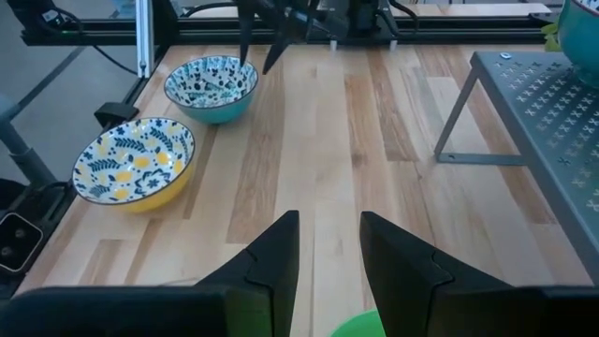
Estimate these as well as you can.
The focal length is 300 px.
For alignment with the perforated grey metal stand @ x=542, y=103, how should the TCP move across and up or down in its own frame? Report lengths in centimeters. About 17.0 cm right and 2.6 cm up.
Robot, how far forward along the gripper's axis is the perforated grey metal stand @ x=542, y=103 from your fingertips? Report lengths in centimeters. 13.2 cm forward.
